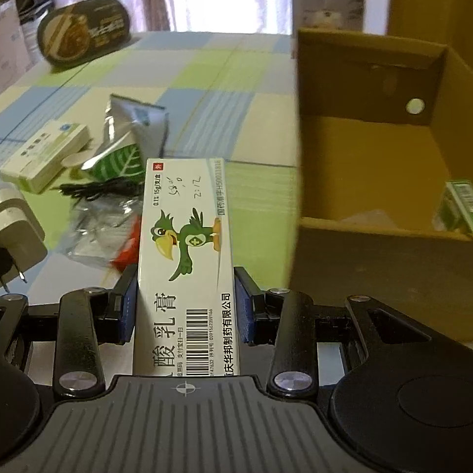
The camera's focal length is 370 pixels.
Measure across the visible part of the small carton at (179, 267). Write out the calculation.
Physical span ≈ 3.5 cm
Endpoints: (138, 267), (232, 267)
Apparent span = 232 − 138 = 94 px
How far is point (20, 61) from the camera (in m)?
1.42
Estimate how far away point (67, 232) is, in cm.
37.6
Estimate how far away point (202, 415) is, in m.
0.05
